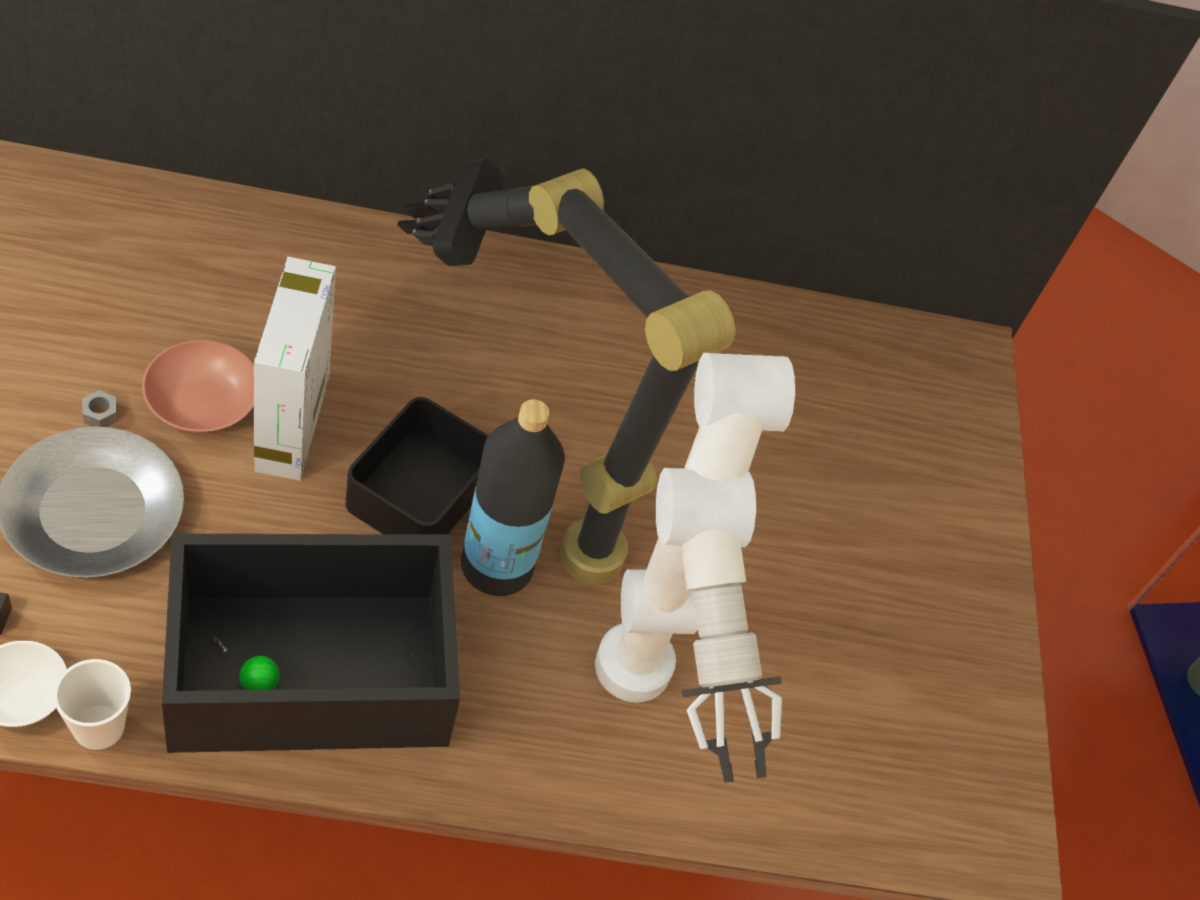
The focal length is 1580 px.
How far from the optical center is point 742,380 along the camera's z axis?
1388 millimetres

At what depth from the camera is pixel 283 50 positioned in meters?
1.959

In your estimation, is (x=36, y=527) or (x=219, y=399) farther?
(x=219, y=399)

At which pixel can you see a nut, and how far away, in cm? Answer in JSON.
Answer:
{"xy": [99, 402], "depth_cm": 190.7}

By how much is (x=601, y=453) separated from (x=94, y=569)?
628 mm

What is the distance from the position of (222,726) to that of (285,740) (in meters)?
0.075

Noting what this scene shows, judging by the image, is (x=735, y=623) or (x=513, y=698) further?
(x=513, y=698)

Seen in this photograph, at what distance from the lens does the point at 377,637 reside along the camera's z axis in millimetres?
1801

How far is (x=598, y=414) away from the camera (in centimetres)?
204.1

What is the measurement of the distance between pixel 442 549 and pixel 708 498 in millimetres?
463

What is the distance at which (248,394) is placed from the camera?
1.942m

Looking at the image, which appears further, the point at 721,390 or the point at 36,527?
the point at 36,527

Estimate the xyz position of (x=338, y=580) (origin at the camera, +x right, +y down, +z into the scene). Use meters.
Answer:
(-0.296, 0.147, 1.789)

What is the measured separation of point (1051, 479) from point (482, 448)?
1.567 metres

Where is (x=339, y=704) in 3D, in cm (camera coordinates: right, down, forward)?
(-26.8, 26.2, 162.9)

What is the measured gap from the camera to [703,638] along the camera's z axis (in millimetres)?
1386

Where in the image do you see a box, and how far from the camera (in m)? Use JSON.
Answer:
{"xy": [293, 368], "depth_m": 1.731}

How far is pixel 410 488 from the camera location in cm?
192.3

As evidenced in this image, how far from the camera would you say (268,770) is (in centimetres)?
169.2
